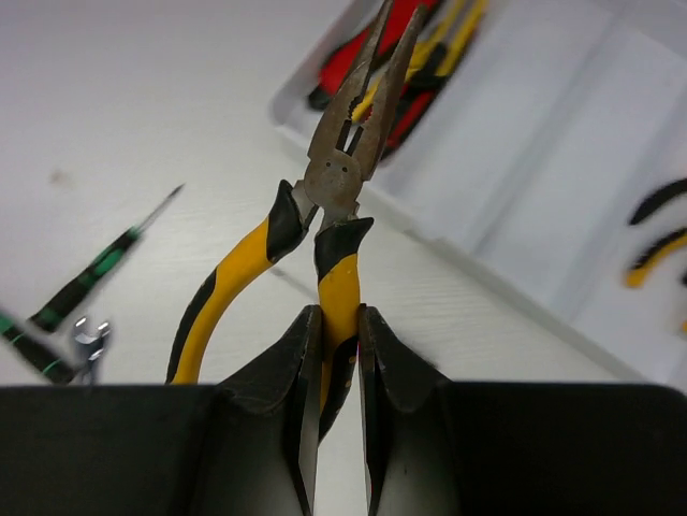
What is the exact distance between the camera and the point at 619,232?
32.6cm

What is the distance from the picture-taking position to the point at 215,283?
0.138 metres

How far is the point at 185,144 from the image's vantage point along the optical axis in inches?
13.37

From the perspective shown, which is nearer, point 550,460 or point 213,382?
point 550,460

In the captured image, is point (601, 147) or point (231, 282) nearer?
point (231, 282)

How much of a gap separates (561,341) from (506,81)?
0.697ft

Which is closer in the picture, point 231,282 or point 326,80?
point 231,282

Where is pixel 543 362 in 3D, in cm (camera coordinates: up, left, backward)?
(-7.9, -15.2, -31.3)

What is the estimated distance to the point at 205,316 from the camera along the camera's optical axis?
0.140 meters

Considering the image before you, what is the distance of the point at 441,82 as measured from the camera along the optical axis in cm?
32.2

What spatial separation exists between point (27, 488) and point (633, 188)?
0.402 m

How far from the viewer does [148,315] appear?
31.7 cm

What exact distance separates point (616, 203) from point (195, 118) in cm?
34.3

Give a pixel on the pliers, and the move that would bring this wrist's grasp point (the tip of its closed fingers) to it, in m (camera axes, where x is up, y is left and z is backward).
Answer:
[338,183], offset (0.043, 0.000, 0.020)

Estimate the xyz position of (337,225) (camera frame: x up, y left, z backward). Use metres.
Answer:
(0.010, 0.001, -0.131)

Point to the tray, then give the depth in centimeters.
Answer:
(537, 151), 33.6 centimeters

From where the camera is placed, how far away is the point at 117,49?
35.3cm

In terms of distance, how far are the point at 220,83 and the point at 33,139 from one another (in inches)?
6.21

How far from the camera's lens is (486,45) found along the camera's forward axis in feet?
1.153
